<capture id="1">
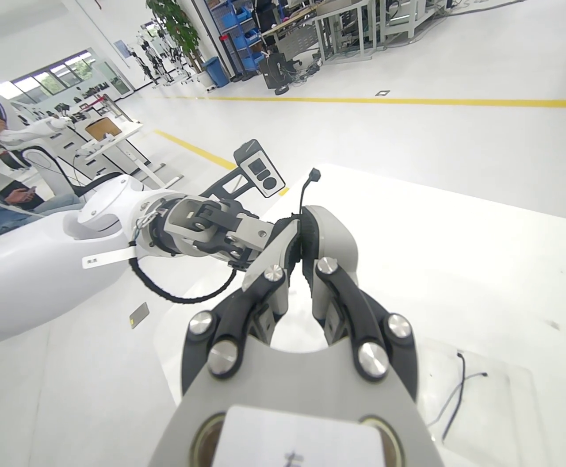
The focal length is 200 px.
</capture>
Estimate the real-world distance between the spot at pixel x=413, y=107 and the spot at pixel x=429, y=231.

~2.0 meters

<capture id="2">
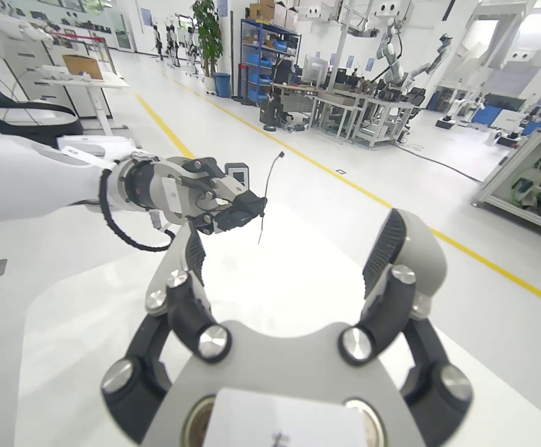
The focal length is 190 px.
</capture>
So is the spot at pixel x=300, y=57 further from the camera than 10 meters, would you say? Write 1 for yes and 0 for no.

0

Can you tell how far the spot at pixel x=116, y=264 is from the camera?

~0.4 meters

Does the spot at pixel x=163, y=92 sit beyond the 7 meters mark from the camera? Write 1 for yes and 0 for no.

0

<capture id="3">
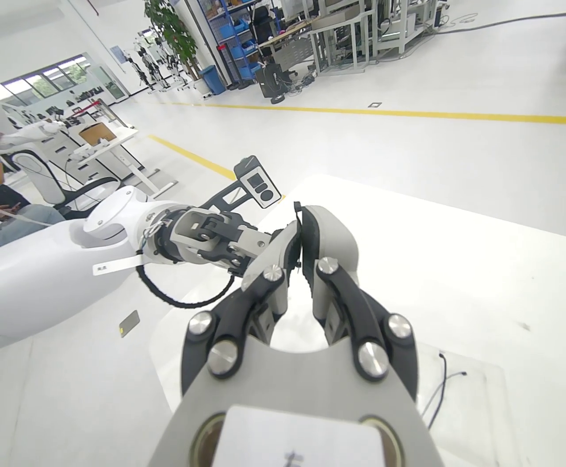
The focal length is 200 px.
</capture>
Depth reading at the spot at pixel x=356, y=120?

~2.2 meters

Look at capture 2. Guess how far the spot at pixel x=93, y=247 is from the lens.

~1.2 meters

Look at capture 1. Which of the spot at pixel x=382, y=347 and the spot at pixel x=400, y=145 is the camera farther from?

The spot at pixel x=400, y=145

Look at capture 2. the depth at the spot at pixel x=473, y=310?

~1.3 meters

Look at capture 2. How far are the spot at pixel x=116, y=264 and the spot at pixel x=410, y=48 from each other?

~6.7 meters

